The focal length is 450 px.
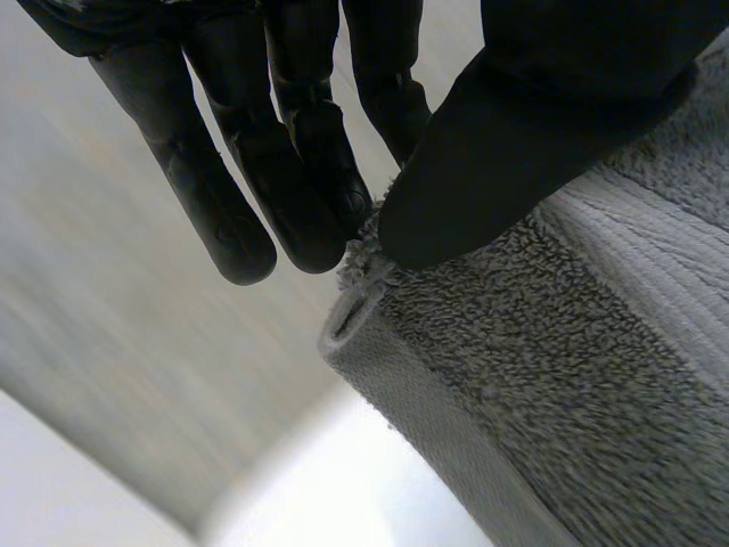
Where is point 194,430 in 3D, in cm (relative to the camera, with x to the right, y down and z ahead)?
(-22.4, 20.0, 58.1)

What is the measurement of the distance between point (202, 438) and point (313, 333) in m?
0.199

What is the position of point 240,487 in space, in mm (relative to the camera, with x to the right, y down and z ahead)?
(-169, 285, 604)

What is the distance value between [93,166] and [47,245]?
0.348ft

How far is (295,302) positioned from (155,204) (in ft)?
0.691

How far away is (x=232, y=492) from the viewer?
60.2cm

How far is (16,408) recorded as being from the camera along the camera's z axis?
1.690ft

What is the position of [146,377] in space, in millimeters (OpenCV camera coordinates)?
(-275, 126, 558)

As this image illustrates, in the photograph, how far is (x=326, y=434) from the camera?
24.17 inches

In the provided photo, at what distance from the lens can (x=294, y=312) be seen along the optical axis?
599 millimetres

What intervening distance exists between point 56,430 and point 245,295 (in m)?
0.276

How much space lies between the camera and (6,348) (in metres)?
0.514

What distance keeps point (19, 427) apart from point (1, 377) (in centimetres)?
6.2

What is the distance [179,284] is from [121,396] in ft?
0.513

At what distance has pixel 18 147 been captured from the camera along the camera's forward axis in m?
0.497

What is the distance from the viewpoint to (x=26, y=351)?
520 millimetres

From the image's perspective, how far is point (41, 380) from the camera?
0.527m

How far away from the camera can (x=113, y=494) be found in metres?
0.544
